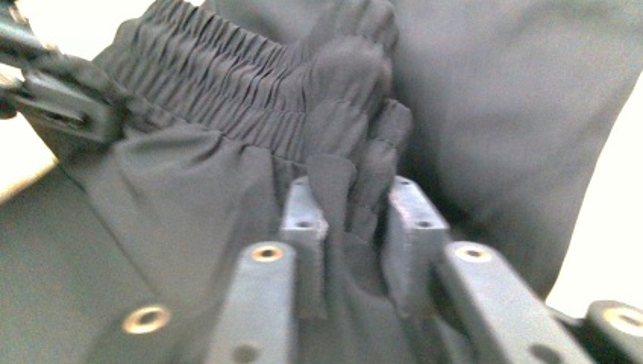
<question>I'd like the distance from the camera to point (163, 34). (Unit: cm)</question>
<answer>17.8</answer>
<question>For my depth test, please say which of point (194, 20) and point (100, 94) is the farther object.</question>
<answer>point (194, 20)</answer>
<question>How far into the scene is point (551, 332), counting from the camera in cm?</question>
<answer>4.8</answer>
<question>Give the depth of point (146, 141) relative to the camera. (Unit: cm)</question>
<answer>17.4</answer>
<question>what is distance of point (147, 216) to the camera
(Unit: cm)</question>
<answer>16.2</answer>
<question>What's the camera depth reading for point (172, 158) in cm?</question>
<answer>17.2</answer>
